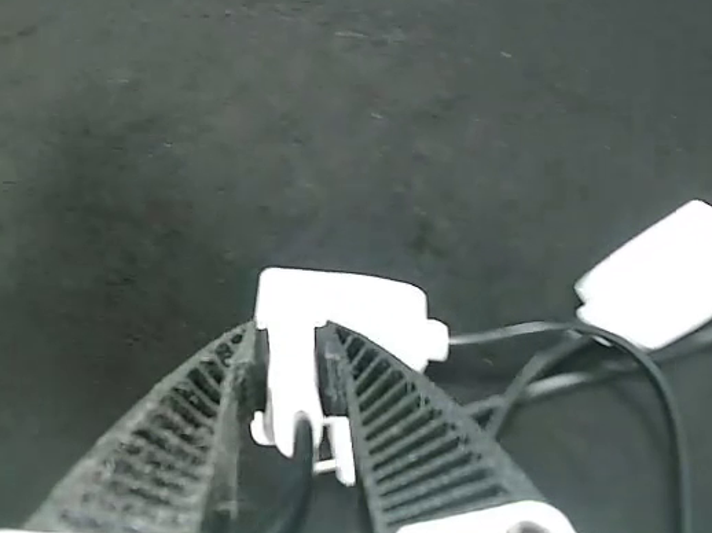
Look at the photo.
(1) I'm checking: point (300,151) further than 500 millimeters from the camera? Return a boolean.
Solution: false
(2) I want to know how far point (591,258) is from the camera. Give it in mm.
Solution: 222 millimeters
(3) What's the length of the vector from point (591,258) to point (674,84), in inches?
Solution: 3.3 inches
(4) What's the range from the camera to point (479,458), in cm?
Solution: 9.2 centimeters
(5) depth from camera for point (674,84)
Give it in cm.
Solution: 24.8 centimeters
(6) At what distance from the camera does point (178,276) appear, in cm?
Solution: 20.4 centimeters
